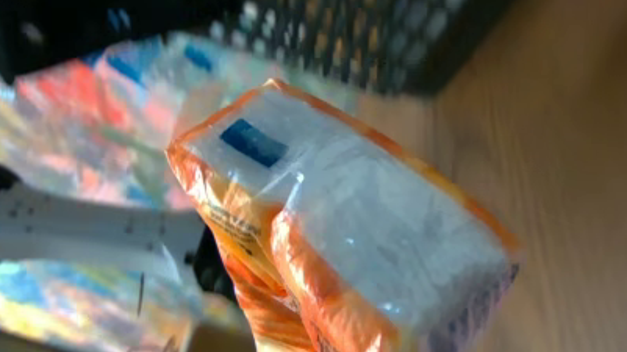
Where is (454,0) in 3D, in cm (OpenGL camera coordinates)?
(13.1, 16.3, -46.2)

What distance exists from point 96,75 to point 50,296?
3.113 feet

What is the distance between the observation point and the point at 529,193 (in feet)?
1.087

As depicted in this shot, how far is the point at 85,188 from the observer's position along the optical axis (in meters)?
1.314

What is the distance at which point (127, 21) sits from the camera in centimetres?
25.0

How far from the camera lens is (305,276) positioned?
0.234 ft

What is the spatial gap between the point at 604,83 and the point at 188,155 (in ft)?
0.982

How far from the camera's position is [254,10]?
0.447 meters

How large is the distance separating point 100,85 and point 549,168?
3.336ft

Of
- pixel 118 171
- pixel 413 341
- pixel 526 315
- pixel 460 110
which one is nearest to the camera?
pixel 413 341

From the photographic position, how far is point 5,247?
0.483 metres

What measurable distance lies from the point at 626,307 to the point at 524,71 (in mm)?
223

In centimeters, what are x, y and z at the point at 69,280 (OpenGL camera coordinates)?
(-76.2, -33.2, -168.6)

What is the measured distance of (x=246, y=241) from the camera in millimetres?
86

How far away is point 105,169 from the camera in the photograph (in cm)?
127.5

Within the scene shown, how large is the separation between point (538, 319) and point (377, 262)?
256 millimetres

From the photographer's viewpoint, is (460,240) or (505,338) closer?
(460,240)

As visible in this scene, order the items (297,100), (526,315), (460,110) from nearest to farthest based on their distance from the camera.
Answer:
1. (297,100)
2. (526,315)
3. (460,110)

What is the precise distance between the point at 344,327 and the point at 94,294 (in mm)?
1841

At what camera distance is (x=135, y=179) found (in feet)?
4.237

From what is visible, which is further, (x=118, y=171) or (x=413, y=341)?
(x=118, y=171)

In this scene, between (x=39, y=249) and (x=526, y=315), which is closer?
(x=526, y=315)

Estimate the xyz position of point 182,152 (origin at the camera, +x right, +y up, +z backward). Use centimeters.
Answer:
(-2.2, 0.4, -8.9)
